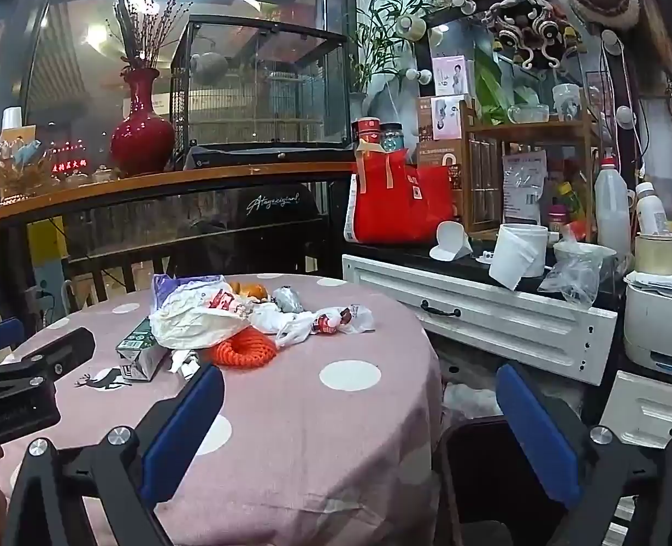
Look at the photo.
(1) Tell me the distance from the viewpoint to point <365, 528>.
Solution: about 24.0 cm
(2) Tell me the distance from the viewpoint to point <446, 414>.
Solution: about 74.1 cm
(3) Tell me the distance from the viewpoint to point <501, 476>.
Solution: about 49.9 cm
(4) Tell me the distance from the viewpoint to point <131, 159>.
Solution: about 88.4 cm
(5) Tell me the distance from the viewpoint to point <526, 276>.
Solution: about 57.2 cm
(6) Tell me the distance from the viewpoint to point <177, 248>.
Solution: about 135.5 cm
